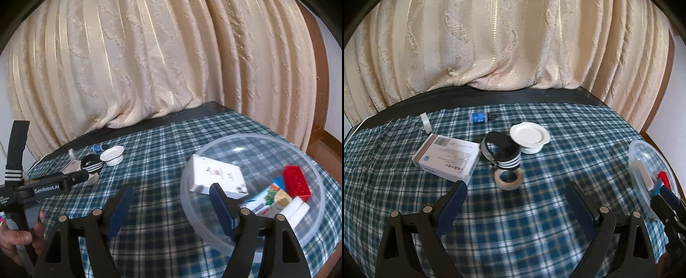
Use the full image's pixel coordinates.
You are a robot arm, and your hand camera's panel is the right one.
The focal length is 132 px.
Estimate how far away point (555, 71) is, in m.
0.401
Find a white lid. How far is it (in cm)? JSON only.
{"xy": [529, 136], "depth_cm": 21.0}
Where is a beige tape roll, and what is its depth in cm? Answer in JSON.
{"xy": [508, 176], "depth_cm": 17.8}
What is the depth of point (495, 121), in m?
0.266
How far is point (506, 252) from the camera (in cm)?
10.7
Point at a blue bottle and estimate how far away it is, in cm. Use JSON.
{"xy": [478, 118], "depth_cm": 24.6}
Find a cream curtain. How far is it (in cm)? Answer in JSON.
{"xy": [506, 47], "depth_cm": 32.6}
